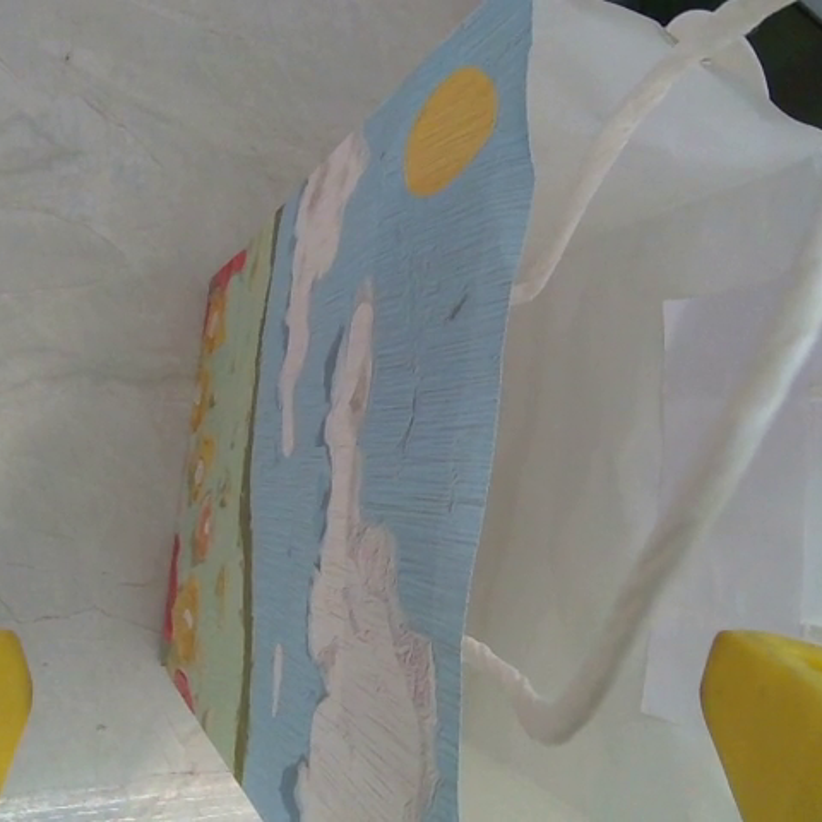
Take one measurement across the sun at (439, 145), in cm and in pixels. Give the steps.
True size ≈ 3.0 cm
Edge pixels: (409, 187), (488, 77)
Size in pixels = √((488 − 409)² + (187 − 77)²) = 135 px
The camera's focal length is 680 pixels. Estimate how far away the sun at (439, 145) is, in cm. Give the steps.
Distance from the camera = focal length × true size ÷ size in pixels = 680 × 3.0 ÷ 135 = 15.1 cm
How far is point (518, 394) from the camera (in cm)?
29.4
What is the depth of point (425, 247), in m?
0.151
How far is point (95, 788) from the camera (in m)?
0.330
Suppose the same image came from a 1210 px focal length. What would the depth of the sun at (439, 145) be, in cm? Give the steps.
Distance from the camera = focal length × true size ÷ size in pixels = 1210 × 3.0 ÷ 135 = 26.9 cm
